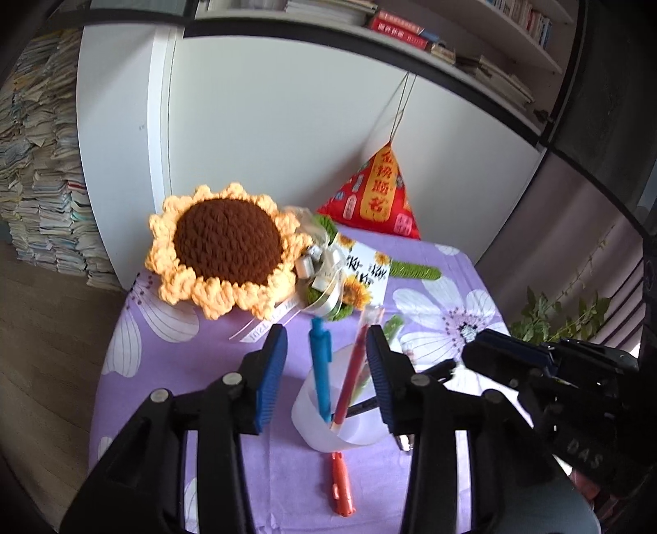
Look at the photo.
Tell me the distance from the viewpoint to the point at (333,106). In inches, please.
Estimated at 17.8 inches.
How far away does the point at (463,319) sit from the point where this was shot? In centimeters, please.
Roughly 35.6 centimeters from the viewpoint.
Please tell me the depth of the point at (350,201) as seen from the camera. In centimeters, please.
Roughly 49.4 centimeters from the viewpoint.
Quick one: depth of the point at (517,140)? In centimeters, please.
51.5 centimeters.
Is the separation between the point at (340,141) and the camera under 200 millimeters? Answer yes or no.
No
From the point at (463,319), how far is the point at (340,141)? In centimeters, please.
Best guess: 44.1 centimeters.
